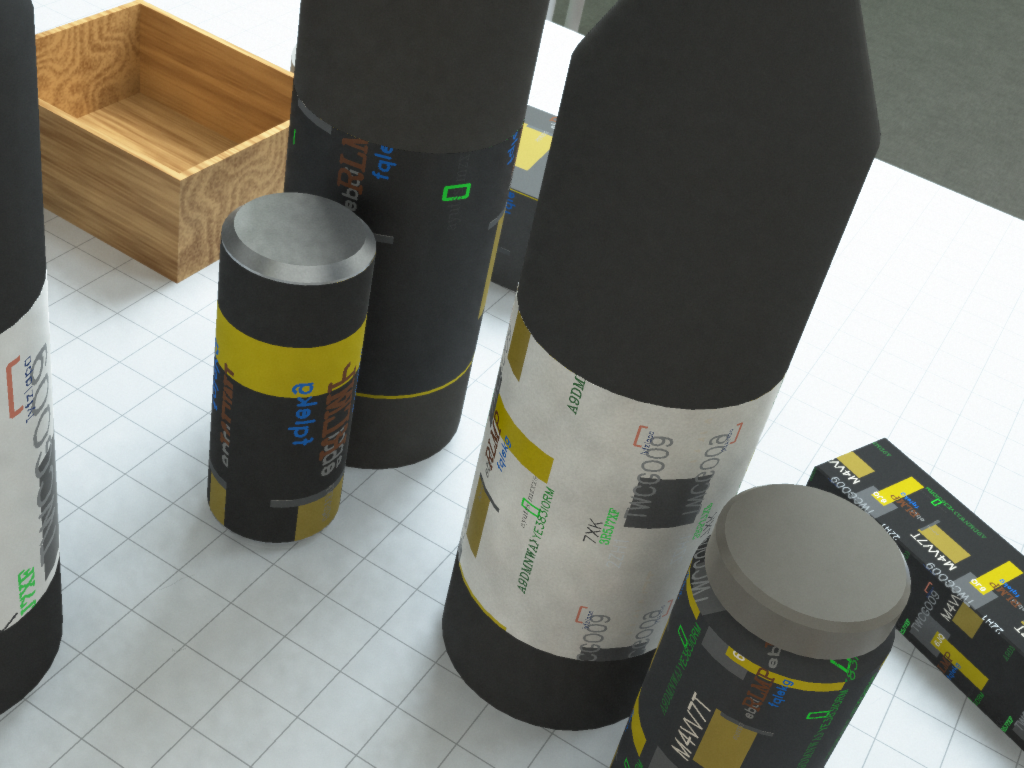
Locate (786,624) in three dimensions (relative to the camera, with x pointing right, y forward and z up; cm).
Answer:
(7.2, 34.0, -6.3)

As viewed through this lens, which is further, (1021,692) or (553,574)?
(1021,692)

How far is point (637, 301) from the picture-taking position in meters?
0.354

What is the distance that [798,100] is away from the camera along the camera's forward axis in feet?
1.063

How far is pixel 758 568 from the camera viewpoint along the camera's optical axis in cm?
34.8

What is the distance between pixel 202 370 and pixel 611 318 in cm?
27.9

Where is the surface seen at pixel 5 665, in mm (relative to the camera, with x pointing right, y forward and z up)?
(-164, 421, -91)

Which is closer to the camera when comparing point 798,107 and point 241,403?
point 798,107

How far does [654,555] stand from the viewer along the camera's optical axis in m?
0.415

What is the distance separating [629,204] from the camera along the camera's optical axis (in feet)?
1.116

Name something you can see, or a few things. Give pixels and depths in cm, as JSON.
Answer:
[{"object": "jar", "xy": [770, 636], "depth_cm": 34.4}]

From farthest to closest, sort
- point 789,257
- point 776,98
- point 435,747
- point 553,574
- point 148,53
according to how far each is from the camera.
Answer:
point 148,53 → point 435,747 → point 553,574 → point 789,257 → point 776,98

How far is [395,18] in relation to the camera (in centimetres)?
42.9

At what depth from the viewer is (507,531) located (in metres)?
0.427

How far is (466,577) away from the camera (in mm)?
460

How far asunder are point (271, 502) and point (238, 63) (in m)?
0.310

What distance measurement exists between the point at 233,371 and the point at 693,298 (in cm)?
18.5

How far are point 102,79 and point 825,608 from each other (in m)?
0.545
